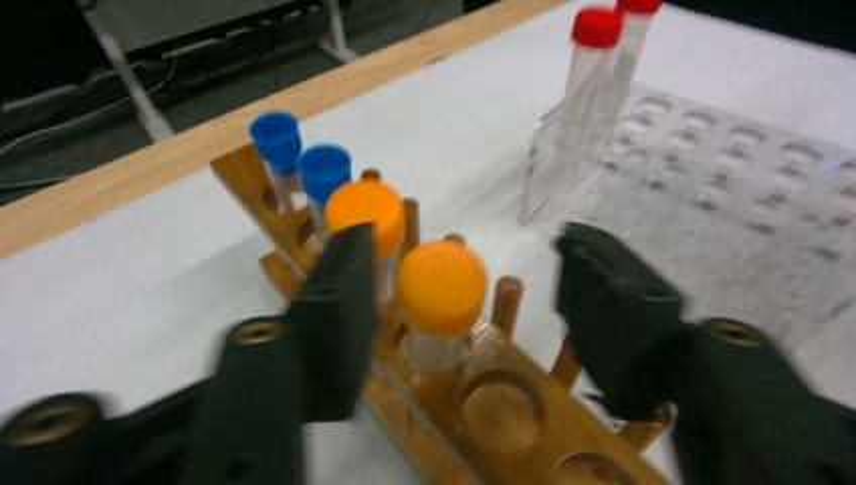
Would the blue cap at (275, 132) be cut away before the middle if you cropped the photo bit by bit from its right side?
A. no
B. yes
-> A
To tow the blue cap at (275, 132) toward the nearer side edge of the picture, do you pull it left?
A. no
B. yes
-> B
